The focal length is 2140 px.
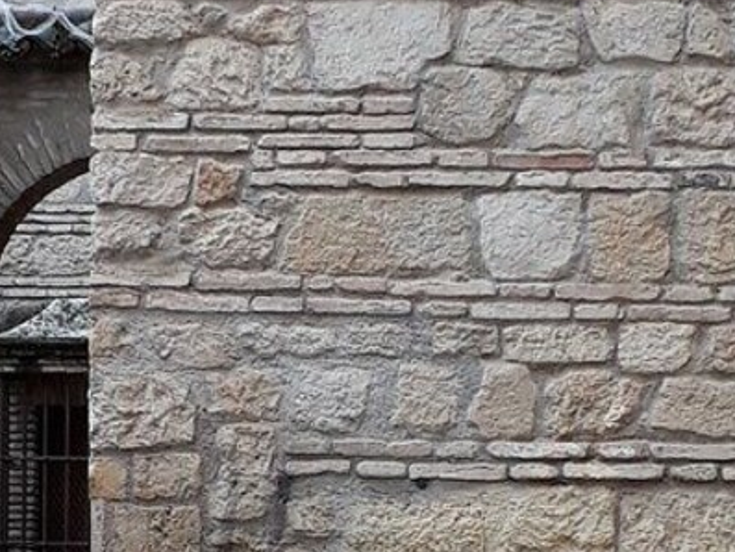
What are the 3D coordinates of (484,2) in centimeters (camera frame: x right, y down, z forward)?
(29, -68, 538)

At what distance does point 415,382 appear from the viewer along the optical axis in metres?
5.26

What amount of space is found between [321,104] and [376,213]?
1.02 feet

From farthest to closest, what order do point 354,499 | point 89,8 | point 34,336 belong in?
point 34,336, point 89,8, point 354,499

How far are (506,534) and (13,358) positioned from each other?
27.4 feet

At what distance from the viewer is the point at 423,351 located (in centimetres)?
527

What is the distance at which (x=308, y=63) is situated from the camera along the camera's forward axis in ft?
17.6

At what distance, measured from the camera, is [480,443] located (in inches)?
206

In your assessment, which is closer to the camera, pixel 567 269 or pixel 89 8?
pixel 567 269

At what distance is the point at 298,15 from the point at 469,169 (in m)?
0.58

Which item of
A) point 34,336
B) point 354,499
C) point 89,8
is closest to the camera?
point 354,499

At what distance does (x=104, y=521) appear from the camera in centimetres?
524

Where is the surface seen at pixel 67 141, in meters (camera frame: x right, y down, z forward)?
(-1.46, -0.65, 10.40)

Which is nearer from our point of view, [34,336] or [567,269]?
[567,269]

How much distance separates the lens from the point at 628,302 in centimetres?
526

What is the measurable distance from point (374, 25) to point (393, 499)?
1184mm

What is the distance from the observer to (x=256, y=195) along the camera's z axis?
5.31m

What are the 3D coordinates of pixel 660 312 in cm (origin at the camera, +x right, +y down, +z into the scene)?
(71, 9, 525)

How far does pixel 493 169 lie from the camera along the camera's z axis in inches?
209

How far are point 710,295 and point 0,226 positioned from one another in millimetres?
5889

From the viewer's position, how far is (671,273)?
5258 millimetres

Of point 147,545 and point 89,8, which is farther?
point 89,8

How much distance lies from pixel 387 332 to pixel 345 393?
0.60ft
